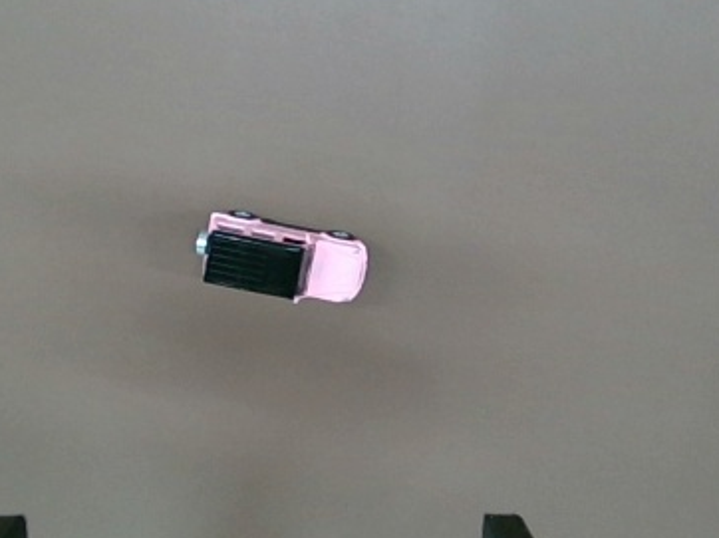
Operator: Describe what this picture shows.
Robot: A small pink toy car with a black roof sits on a plain greyish-brown surface, with two dark gripper tips at the bottom edge.
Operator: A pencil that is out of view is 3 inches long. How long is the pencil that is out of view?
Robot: The pencil is 3 inches long.
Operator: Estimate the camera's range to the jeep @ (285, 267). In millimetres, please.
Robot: 573
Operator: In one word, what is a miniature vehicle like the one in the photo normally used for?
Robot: Play
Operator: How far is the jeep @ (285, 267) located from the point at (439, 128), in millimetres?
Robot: 161
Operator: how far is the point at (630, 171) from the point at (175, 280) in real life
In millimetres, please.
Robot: 372
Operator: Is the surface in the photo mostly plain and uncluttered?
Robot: Yes, it is.
